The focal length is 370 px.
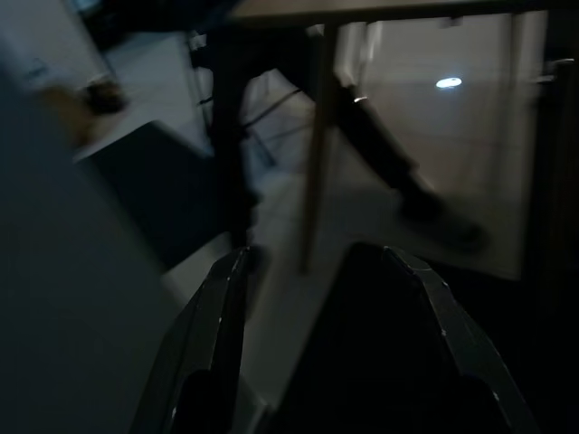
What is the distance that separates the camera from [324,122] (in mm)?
776

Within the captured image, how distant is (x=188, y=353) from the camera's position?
70mm

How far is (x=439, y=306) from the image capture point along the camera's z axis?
0.083 m

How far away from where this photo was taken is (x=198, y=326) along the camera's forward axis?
76 millimetres

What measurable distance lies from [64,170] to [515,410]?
37.4 centimetres

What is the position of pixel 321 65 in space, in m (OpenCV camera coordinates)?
(0.055, -0.294, 0.720)

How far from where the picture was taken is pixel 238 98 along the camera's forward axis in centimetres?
102.6

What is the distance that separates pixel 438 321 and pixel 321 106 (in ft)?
2.363

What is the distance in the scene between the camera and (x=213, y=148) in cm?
103.1

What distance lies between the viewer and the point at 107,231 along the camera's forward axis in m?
0.390

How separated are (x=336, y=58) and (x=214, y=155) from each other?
466mm

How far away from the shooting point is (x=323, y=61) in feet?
2.340

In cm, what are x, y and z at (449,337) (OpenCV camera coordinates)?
(3.2, 2.5, 7.6)

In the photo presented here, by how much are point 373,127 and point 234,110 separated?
397 mm

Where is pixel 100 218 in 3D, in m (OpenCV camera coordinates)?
(-0.197, 0.002, 0.378)

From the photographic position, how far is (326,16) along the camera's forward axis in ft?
1.680

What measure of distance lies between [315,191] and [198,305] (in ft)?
2.664
